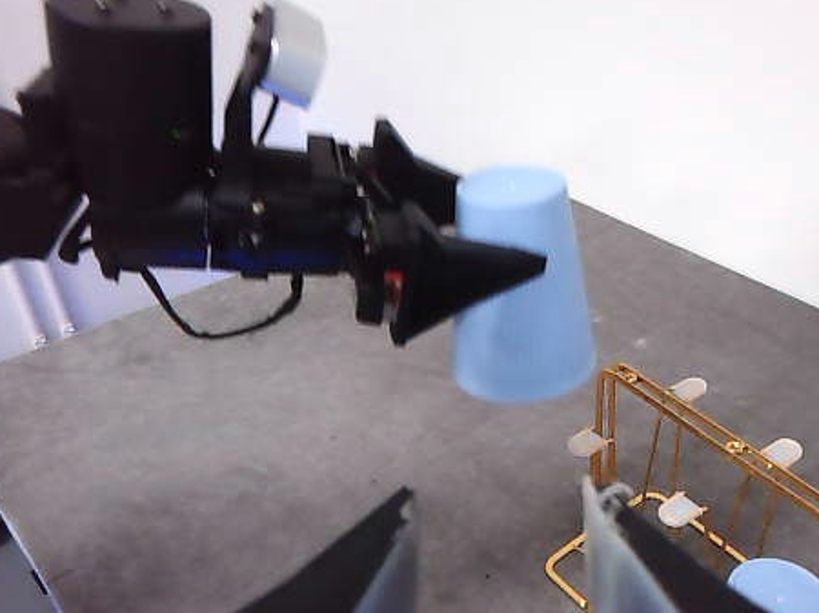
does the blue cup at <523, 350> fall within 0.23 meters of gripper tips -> no
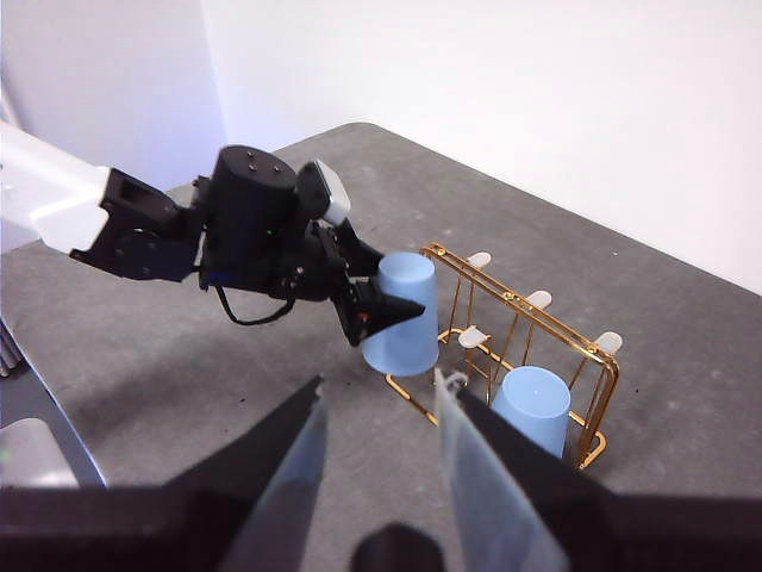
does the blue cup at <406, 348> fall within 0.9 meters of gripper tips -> yes
